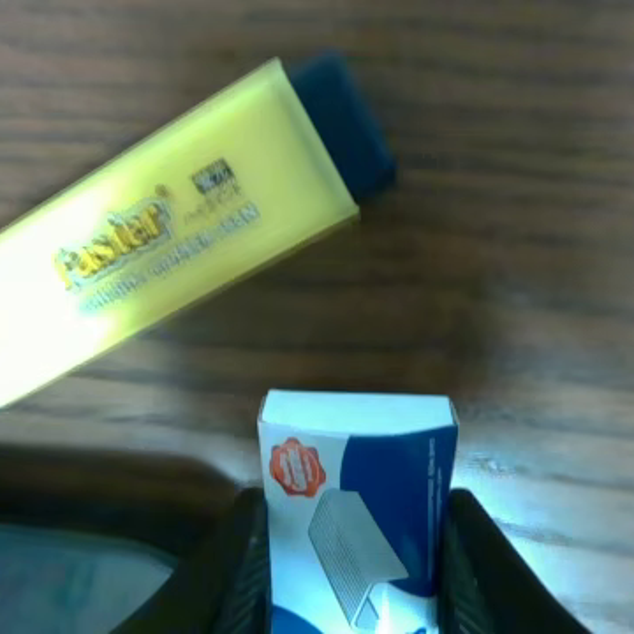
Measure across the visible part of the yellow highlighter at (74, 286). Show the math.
Actual span ≈ 2.5 cm
Edges: (33, 210), (108, 348)
Apparent span = √((108 − 33)² + (348 − 210)²) = 157 px
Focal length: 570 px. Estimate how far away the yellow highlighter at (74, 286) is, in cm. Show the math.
Distance = focal length × actual span / apparent span = 570 × 2.5 / 157 = 9.1 cm
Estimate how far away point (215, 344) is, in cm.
10.6
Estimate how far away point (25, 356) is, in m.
0.09
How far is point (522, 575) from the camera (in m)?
0.07
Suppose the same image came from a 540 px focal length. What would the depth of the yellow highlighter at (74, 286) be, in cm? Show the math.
Distance = focal length × actual span / apparent span = 540 × 2.5 / 157 = 8.6 cm
